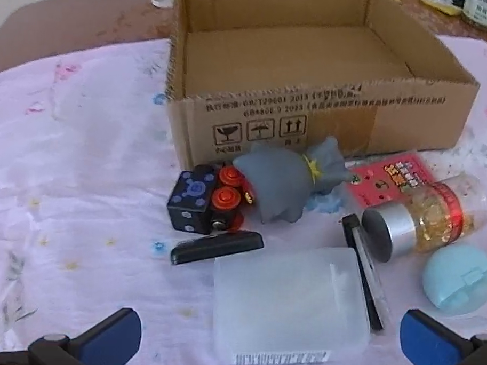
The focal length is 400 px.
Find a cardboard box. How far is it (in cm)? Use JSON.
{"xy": [277, 63], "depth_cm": 40.0}
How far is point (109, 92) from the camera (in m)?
0.380
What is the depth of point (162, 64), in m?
0.415
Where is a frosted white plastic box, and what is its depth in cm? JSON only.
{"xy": [282, 308], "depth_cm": 20.6}
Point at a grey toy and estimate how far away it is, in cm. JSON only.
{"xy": [280, 179], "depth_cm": 26.5}
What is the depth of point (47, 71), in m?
0.407
